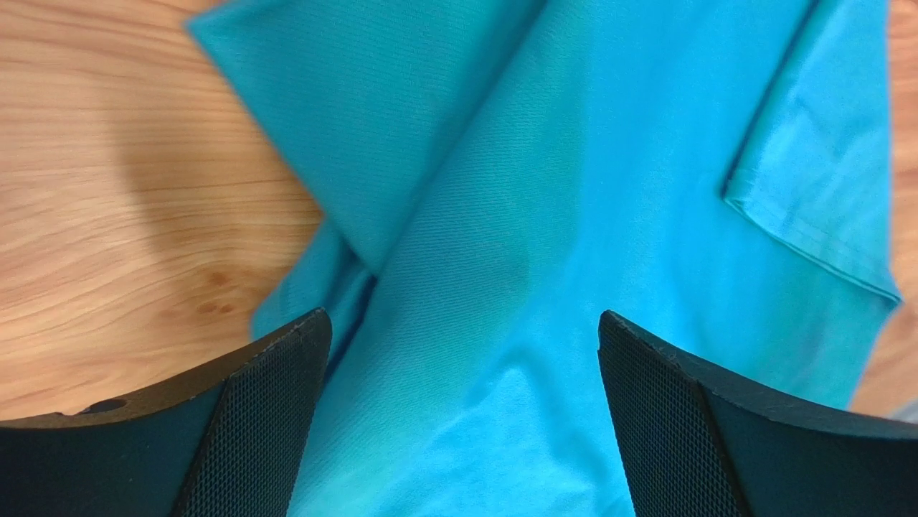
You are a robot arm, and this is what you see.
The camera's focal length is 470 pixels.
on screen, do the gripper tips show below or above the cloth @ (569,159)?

In the picture, the gripper tips are below the cloth @ (569,159).

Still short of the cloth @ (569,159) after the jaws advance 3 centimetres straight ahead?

Yes

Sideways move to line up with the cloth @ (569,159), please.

Something like 4.2 centimetres right.

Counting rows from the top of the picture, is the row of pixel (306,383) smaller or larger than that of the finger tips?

The row number is larger for pixel (306,383).

